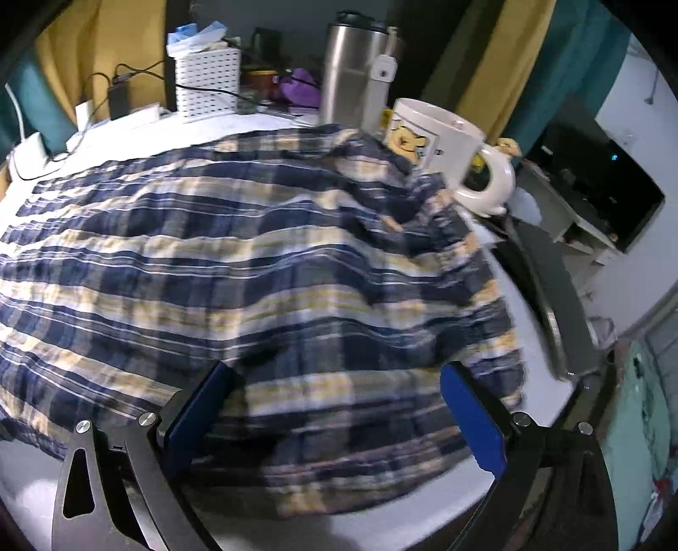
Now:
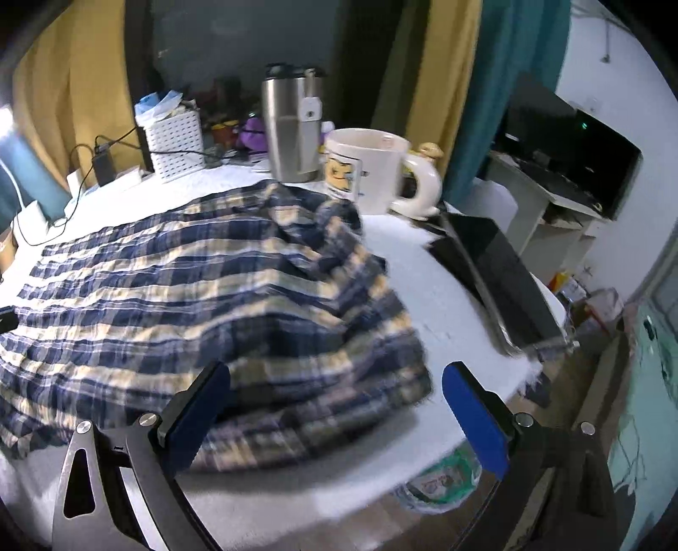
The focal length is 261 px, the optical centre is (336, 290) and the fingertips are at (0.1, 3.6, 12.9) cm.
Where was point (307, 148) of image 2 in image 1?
[371, 110]
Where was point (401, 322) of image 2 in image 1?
[508, 340]
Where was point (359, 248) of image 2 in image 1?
[470, 235]
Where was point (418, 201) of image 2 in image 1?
[486, 197]
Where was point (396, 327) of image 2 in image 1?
[502, 345]
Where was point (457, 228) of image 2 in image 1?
[520, 234]
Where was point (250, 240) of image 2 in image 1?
[304, 190]
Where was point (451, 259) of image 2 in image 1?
[516, 267]
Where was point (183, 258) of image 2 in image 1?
[204, 199]
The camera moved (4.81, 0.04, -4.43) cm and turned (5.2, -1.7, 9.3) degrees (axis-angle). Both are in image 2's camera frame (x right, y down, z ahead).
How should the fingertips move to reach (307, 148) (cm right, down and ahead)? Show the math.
Same point in image 1: (371, 110)
Lens distortion: too large to triangulate
Depth ≈ 28.7 cm
Right of the camera ≈ -3.6 cm
Down from the camera ≈ -17.6 cm
Offset = (right, down, depth) - fingertips = (-3.6, -17.6, 28.7) - (0.1, 3.6, 12.9) = (-3.7, -21.2, 15.8) cm
Between the fingers? no
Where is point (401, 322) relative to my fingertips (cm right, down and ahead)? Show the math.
Same point in image 1: (508, 340)
Lens distortion: too large to triangulate
Depth ≈ 13.8 cm
Right of the camera ≈ 3.6 cm
Down from the camera ≈ 1.7 cm
Offset = (right, down, depth) - fingertips = (3.6, 1.7, 13.8) - (0.1, 3.6, 12.9) = (3.5, -1.9, 0.9) cm
Between the fingers? maybe
